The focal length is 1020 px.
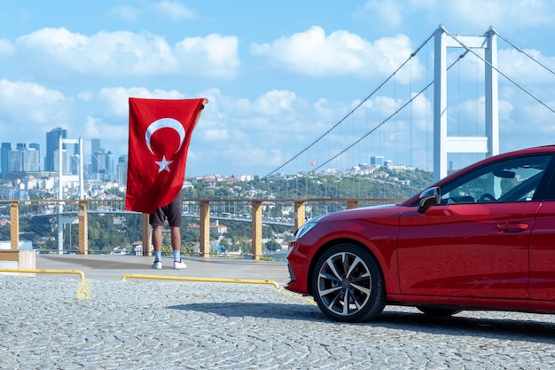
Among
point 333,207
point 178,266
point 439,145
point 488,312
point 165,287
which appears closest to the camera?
point 488,312

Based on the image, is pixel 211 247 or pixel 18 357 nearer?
pixel 18 357

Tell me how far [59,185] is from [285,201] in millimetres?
36814

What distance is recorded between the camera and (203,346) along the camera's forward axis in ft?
20.7

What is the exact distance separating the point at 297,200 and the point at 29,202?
6544mm

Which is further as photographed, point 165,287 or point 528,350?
point 165,287

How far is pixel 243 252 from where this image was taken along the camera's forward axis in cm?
1825

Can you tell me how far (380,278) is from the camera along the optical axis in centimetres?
755

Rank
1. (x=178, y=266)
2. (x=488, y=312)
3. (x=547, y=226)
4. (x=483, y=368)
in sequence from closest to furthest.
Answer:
(x=483, y=368) → (x=547, y=226) → (x=488, y=312) → (x=178, y=266)

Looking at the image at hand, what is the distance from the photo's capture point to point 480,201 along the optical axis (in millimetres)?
7262

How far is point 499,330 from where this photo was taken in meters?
7.41

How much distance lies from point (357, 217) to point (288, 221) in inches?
396

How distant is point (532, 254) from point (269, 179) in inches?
1049

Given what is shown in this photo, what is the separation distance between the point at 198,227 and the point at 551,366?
13.4 metres

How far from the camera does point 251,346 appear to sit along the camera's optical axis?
6.33 meters

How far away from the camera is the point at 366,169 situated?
32.6m

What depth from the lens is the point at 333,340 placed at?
6668mm

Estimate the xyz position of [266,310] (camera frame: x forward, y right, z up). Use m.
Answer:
(8.56, -0.09, -1.05)

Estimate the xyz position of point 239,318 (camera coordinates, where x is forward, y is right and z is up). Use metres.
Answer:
(7.84, -0.29, -1.02)

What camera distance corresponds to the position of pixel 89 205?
2153cm

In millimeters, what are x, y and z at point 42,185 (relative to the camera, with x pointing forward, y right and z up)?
(71688, -16561, -62)

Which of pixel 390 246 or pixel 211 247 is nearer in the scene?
pixel 390 246

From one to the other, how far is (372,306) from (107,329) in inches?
76.6
